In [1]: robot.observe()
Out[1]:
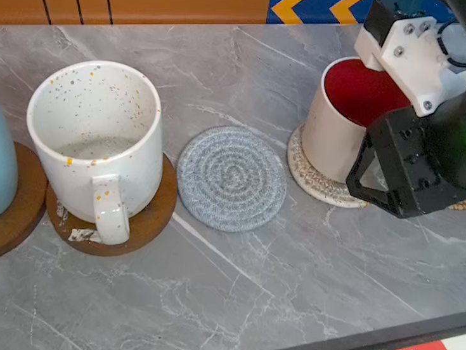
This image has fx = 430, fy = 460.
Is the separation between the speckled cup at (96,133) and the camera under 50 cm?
Yep
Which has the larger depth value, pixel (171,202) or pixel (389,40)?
pixel (171,202)
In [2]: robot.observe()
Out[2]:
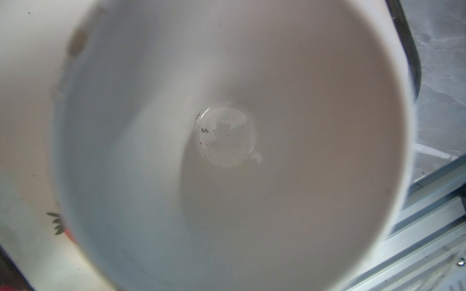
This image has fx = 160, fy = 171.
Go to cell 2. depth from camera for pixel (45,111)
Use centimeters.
12.9
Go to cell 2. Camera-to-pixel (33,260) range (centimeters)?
13.5
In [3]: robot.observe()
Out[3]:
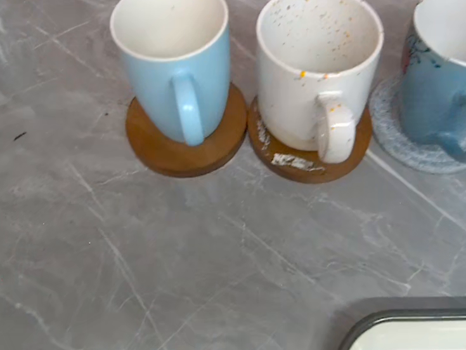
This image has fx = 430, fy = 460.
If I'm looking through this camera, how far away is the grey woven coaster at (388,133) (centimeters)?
36.6
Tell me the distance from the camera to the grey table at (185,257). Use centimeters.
33.0
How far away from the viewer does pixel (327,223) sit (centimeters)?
33.5
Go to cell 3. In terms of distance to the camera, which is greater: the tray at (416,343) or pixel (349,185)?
pixel (349,185)
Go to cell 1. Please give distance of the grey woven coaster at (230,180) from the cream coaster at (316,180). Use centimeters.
8.3
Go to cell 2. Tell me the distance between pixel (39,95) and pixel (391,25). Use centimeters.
28.2
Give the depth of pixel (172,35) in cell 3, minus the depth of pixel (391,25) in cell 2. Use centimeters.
21.0
